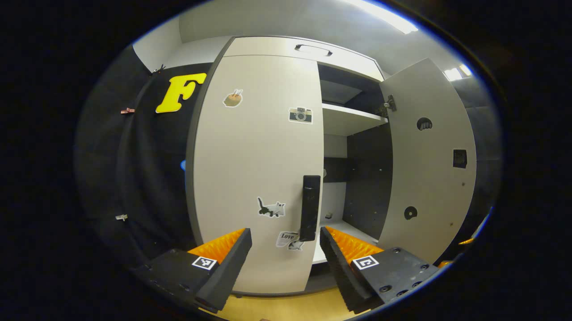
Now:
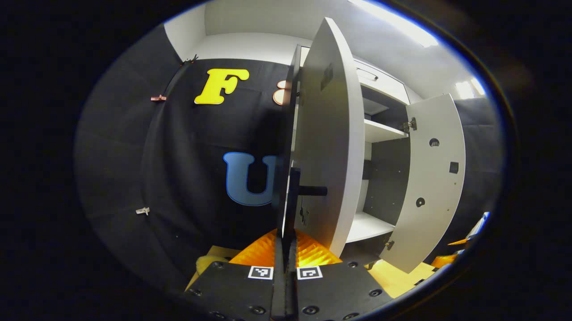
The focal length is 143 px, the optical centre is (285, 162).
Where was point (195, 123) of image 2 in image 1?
[157, 133]
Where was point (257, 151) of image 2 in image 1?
hidden
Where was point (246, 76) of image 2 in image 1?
[202, 80]
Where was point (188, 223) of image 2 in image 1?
[161, 228]
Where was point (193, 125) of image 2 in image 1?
[156, 135]
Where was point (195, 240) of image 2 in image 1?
[169, 244]
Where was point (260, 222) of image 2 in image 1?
hidden
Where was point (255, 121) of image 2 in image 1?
hidden
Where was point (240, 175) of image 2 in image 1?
hidden
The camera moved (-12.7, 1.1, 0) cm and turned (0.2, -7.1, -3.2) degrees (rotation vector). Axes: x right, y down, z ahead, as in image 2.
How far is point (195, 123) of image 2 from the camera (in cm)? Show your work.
Same point in image 1: (157, 133)
Lens distortion: too large to triangulate
Estimated depth ≈ 53.0 cm
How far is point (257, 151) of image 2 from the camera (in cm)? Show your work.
Same point in image 1: hidden, so can't triangulate
Estimated depth ≈ 60.1 cm
